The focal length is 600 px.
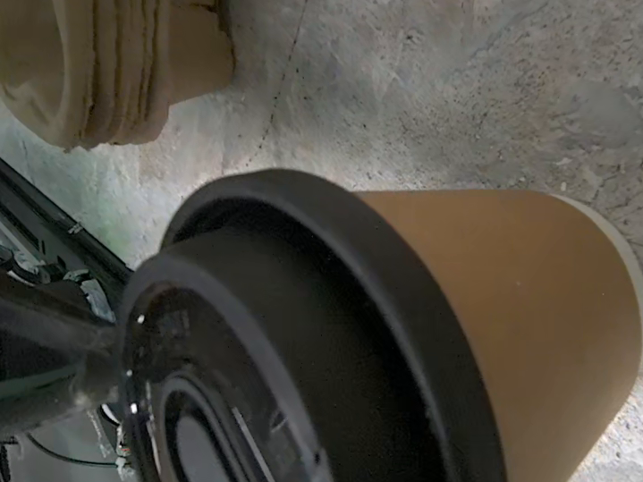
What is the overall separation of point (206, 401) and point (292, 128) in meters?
0.160

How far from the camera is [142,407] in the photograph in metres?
0.124

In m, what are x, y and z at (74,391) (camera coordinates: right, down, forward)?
(-0.059, 0.035, 0.165)

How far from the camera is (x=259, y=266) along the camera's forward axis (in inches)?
3.69

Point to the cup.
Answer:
[520,342]

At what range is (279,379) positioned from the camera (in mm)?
85

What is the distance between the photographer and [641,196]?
140 millimetres

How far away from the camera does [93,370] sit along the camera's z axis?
0.525ft

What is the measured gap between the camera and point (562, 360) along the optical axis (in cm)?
10.9

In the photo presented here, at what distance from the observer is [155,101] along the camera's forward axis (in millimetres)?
235

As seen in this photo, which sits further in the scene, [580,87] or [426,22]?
[426,22]

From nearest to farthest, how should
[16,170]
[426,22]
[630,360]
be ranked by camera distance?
[630,360] < [426,22] < [16,170]

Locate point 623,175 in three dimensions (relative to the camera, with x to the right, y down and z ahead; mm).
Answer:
(78, -16, 143)

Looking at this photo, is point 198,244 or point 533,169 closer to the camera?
point 198,244

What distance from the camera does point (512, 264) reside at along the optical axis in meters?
0.111

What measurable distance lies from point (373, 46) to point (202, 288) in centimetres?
13.4

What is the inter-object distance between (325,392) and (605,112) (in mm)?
106

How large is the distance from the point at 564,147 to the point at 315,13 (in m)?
0.112
